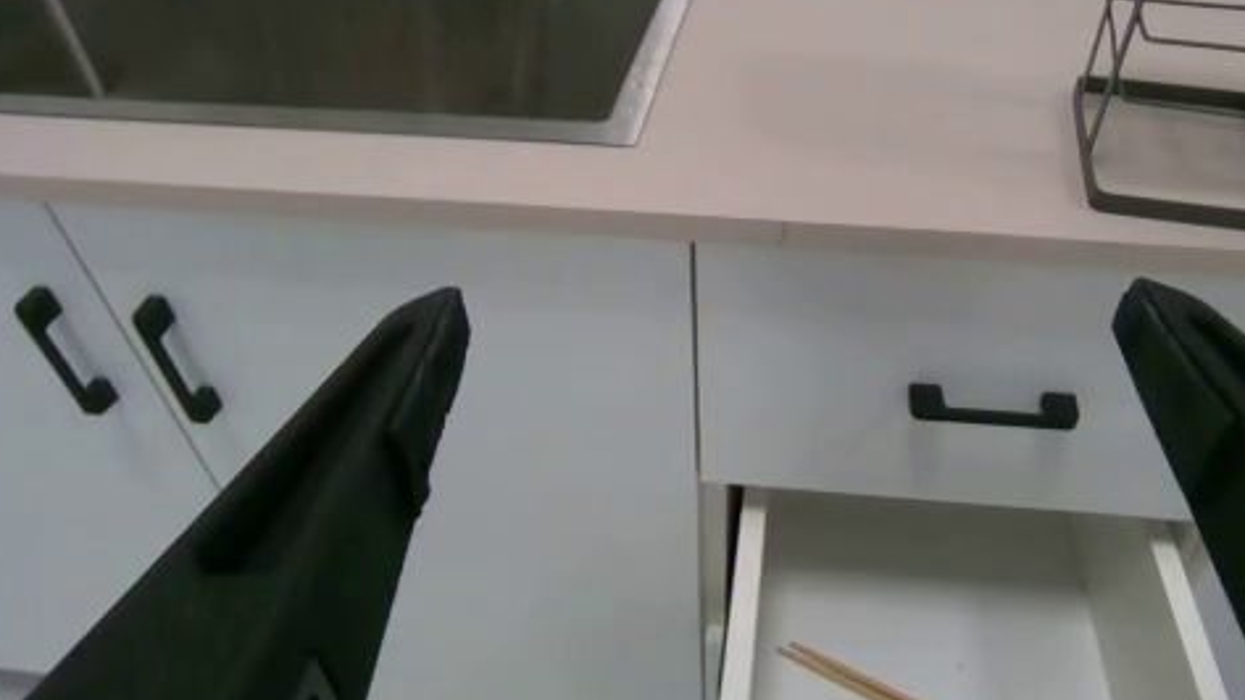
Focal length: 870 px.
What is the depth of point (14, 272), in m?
0.54
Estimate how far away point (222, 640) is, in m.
0.07
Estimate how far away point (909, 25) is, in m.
0.66
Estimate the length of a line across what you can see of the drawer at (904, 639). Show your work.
Real span ≈ 32.1 cm
Edges: (729, 638), (1208, 643)
Span in the image = √((1208 − 729)² + (643 − 638)²) = 479 px
